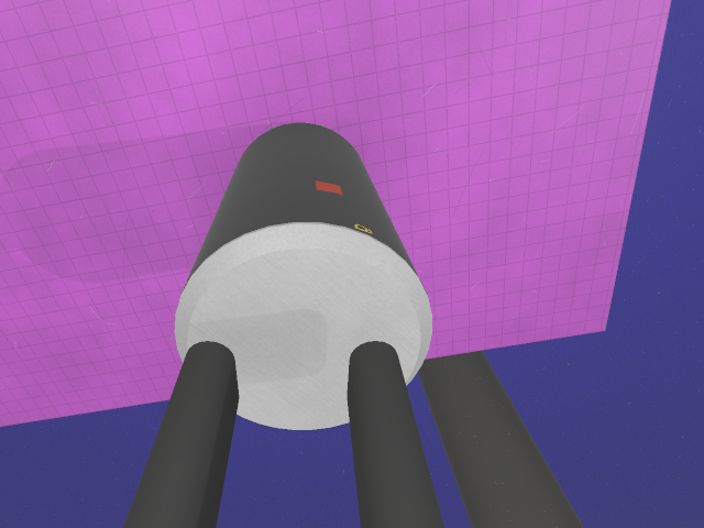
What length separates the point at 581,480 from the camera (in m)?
1.703

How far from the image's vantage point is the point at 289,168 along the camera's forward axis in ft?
0.421

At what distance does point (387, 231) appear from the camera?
110 mm

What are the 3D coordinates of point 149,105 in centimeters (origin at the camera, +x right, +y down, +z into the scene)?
(-9.2, -7.2, 18.2)

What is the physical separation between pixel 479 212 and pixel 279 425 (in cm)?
15.9

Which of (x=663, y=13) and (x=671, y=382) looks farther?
(x=671, y=382)

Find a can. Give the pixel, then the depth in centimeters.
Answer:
[303, 279], 9.5 centimeters

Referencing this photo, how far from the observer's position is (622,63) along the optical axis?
201 mm

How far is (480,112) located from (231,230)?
150 millimetres

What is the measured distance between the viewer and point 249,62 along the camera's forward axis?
0.589ft

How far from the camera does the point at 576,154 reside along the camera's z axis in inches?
8.65

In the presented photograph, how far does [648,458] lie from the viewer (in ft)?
5.484

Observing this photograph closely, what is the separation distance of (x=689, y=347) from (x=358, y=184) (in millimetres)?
1655

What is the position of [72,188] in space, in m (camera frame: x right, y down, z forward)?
(-0.138, -0.037, 0.196)

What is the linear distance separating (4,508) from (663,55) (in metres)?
2.436

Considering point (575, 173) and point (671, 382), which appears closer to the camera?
point (575, 173)

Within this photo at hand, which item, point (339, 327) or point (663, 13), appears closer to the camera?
point (339, 327)

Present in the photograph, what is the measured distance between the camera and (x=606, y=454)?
1.638 metres
